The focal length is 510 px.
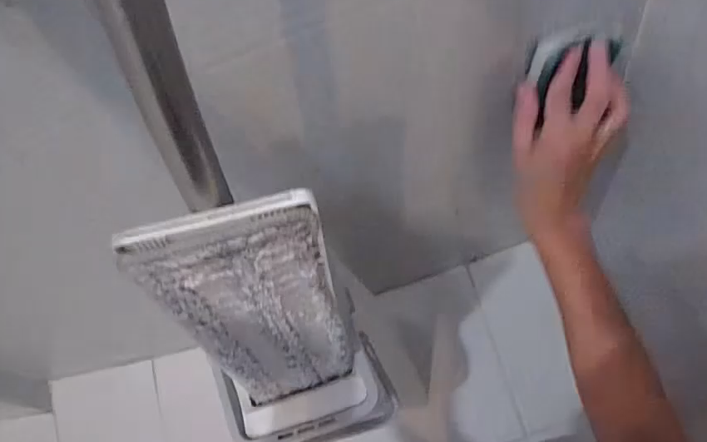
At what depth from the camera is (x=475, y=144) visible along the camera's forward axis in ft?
1.57

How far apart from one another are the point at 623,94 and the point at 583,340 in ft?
0.66

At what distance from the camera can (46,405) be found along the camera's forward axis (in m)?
0.91

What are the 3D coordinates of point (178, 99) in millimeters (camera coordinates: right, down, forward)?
(-64, -42, 175)

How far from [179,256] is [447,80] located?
0.799 feet

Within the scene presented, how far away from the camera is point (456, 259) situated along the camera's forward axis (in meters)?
0.79

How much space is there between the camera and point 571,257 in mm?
385

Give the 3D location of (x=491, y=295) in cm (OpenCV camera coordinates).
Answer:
(21.4, 12.0, 77.6)

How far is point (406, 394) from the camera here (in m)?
0.76

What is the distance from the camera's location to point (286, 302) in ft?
0.97

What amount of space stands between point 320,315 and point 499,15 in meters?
0.23

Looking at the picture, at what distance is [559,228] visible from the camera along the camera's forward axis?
386 mm

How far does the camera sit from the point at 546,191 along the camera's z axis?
0.38 metres

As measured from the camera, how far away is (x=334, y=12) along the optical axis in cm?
27.9

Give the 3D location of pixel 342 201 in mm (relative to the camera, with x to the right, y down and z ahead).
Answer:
(-10, -18, 490)
